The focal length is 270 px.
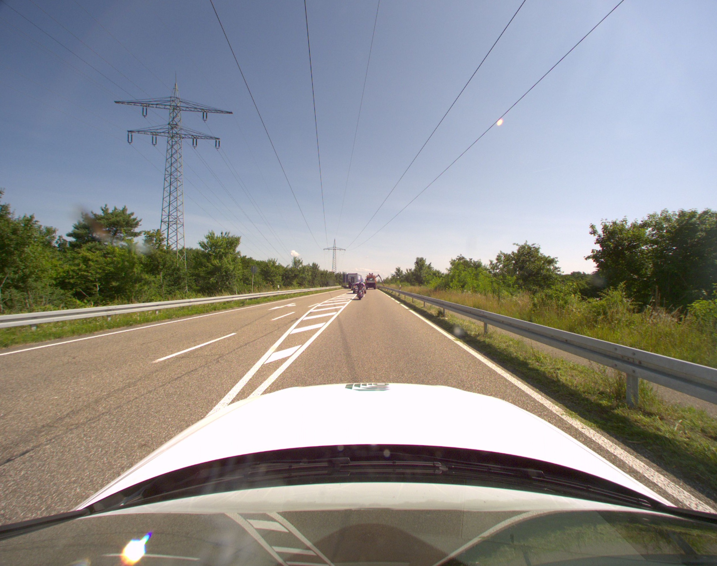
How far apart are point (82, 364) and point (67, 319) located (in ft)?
14.7

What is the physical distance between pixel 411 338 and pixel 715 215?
1544cm

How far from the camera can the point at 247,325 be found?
9677 millimetres

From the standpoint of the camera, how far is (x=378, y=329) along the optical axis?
8.59 meters

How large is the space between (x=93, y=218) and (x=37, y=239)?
3119cm

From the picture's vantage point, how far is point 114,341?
713cm

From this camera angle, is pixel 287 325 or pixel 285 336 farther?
pixel 287 325

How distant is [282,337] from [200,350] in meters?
2.02

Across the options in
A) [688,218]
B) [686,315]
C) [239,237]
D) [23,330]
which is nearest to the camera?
[686,315]

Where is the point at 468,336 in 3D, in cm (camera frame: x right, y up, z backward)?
(276, -143, -707)

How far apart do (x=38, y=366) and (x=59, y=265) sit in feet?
55.9

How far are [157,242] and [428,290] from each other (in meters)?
23.4

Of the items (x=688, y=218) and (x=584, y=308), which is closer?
(x=584, y=308)

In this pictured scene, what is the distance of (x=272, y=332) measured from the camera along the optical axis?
8360 mm

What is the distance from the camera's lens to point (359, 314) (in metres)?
12.9

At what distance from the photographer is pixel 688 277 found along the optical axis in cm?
1287

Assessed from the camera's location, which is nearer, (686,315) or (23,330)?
(686,315)

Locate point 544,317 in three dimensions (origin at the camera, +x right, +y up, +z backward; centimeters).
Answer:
(659, -131, -978)

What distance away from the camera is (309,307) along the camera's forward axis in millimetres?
16708

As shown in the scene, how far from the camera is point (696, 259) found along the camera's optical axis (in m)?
12.6

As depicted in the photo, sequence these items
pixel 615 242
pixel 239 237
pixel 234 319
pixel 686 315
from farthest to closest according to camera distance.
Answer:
pixel 239 237 → pixel 615 242 → pixel 234 319 → pixel 686 315

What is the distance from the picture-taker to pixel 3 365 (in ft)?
16.8

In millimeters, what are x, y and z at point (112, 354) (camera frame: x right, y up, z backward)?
(-5429, -1557, -5794)
